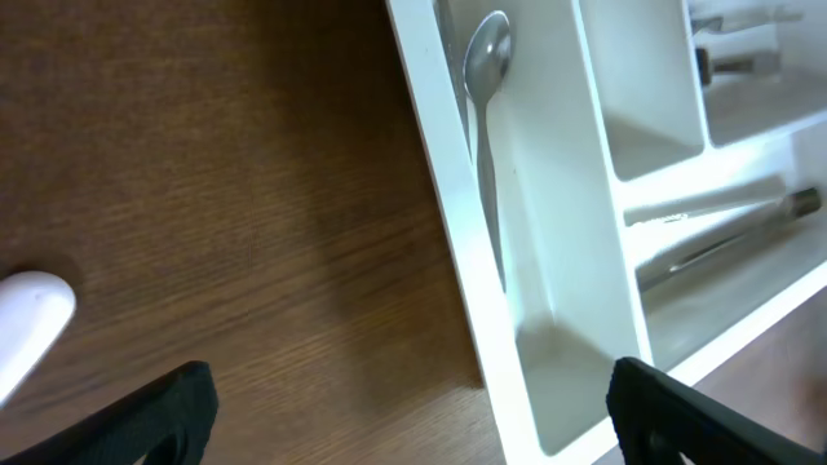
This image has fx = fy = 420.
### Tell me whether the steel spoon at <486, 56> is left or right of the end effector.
Right

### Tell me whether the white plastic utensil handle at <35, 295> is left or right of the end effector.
Left

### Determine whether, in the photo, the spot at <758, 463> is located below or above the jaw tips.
Below

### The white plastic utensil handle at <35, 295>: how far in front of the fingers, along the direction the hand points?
1.7 in

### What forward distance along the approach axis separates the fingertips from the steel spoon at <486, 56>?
6.0 in

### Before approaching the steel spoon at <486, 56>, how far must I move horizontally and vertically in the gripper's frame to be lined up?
1.4 in to the right; 2.4 in up

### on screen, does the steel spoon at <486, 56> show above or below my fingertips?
Above

